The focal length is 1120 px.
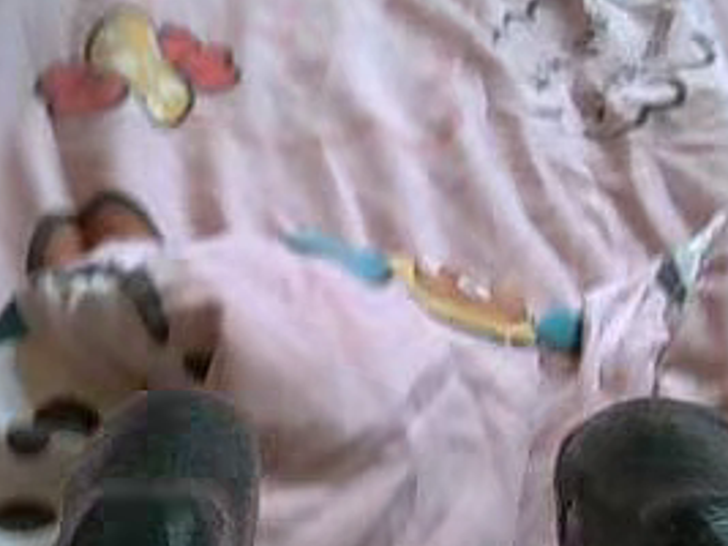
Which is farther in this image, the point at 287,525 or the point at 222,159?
the point at 222,159

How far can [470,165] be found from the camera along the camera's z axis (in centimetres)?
55.3

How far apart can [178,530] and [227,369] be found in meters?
0.234

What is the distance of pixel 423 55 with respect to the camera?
2.040 feet

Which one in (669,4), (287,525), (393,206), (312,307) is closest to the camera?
(287,525)

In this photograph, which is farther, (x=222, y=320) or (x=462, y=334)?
(x=462, y=334)

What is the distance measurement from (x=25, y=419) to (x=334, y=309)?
0.113 meters

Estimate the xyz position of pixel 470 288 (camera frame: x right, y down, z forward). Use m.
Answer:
(0.040, 0.006, 0.424)

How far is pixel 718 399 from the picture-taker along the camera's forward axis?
1.245 feet

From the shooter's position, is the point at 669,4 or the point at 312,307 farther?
the point at 669,4

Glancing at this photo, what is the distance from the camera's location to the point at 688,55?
63.9cm

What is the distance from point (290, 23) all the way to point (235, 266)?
1.013 ft

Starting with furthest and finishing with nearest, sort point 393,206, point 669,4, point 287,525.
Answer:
1. point 669,4
2. point 393,206
3. point 287,525

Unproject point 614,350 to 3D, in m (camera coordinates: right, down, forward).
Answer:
(0.091, 0.029, 0.404)

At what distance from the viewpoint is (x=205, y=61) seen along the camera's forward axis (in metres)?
0.589

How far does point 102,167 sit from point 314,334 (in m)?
0.223

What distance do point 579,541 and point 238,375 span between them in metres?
0.211

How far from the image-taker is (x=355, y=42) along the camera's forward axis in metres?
0.624

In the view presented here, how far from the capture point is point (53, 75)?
0.553 metres

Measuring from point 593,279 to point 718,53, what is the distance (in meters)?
0.218

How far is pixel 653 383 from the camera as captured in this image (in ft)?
1.274

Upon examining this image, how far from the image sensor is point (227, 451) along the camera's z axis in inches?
3.65

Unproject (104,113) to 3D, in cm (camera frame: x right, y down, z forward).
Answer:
(-12.6, -7.7, 54.0)
